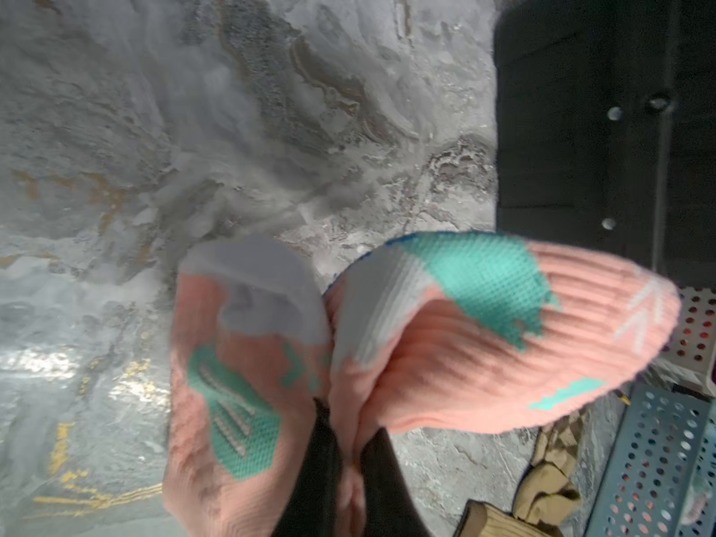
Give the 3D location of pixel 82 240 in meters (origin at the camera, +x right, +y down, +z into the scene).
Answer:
(-0.127, -0.012, 0.136)

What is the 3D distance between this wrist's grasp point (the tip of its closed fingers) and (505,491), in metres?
0.35

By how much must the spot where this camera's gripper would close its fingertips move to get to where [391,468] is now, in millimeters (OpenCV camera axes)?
(9, -4, -28)

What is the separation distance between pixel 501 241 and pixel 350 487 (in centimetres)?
7.0

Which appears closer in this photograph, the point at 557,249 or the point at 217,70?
the point at 557,249

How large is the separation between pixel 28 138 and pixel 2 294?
0.06 metres

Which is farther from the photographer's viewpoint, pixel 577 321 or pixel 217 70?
pixel 217 70

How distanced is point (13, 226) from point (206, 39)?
0.390 feet

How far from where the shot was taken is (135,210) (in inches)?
5.66

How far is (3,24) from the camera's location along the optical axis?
11.3 cm

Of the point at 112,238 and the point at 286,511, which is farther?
the point at 112,238

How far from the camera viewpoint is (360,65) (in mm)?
190

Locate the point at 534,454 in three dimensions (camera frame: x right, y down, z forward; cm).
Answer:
(20.5, 20.2, 36.2)

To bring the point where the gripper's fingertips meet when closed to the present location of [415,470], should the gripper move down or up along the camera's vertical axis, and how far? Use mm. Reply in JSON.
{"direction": "down", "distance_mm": 117}

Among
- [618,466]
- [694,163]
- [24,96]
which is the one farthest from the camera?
[618,466]

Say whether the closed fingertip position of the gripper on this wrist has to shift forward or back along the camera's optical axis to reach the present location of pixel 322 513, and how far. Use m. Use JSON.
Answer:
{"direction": "back", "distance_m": 0.038}

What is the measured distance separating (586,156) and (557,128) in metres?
0.03

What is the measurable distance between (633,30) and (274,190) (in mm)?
217

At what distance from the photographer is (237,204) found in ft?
0.54

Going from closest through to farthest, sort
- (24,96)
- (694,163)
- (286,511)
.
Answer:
(286,511), (24,96), (694,163)

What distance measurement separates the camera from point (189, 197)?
15.4 centimetres

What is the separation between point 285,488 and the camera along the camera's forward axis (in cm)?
9.8

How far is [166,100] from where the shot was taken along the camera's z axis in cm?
14.3

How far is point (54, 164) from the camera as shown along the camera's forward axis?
0.418ft

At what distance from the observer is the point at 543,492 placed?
37.1cm

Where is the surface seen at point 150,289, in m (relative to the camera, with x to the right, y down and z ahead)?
(-0.106, 0.010, 0.152)

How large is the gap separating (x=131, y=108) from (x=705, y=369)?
2.128ft
